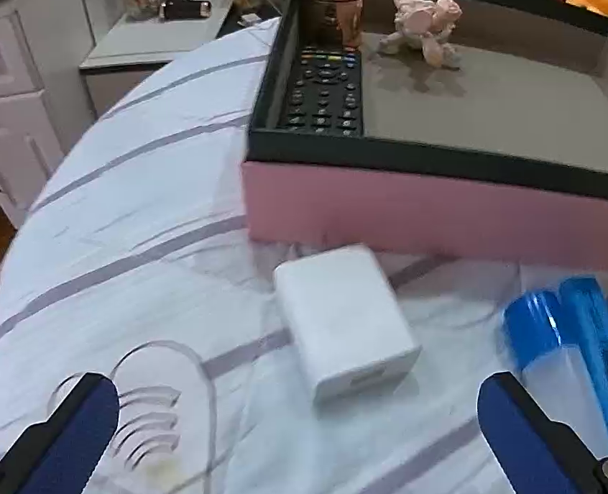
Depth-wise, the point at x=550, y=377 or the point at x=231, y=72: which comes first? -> point at x=550, y=377
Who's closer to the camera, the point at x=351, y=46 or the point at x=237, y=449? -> point at x=237, y=449
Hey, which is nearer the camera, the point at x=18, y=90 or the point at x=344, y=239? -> point at x=344, y=239
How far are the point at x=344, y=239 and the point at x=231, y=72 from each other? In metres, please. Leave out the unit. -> 0.156
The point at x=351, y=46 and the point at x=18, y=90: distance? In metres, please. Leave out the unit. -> 0.726
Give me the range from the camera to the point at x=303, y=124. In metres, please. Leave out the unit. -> 0.215
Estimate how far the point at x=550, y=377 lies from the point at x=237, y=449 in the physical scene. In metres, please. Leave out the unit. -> 0.115
